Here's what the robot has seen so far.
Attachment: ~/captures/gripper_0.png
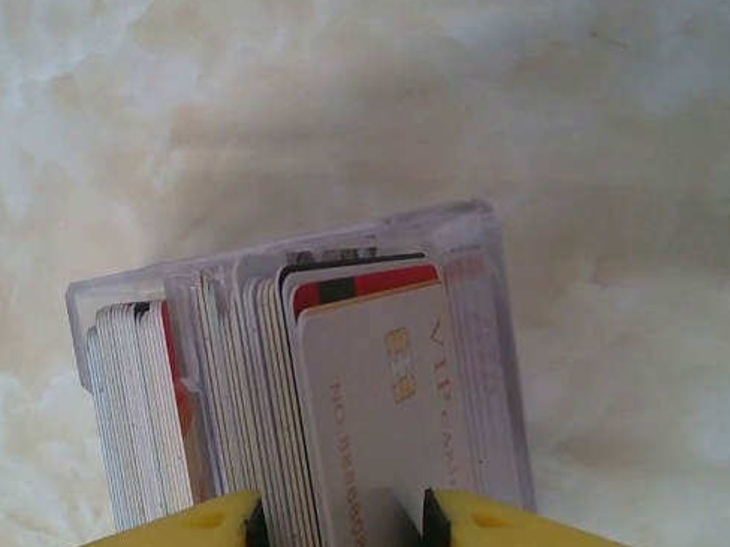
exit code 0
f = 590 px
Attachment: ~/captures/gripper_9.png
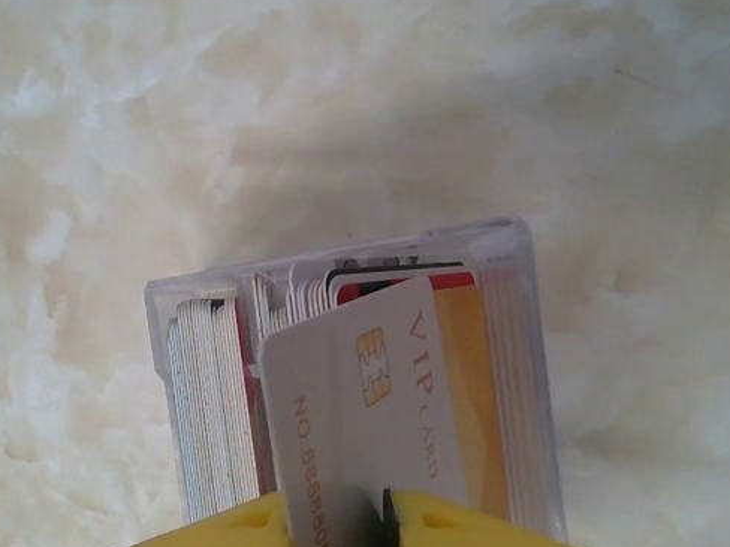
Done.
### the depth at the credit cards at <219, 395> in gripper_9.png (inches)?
5.2

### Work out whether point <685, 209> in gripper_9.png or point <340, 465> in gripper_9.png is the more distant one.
point <685, 209> in gripper_9.png

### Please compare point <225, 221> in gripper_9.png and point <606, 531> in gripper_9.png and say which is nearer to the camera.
point <606, 531> in gripper_9.png

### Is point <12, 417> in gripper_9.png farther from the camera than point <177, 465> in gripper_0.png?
yes

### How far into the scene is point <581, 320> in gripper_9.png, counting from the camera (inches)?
6.3

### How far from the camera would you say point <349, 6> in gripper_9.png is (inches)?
7.2

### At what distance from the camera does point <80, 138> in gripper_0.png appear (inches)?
7.3

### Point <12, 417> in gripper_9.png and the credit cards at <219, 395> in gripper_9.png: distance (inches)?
6.0

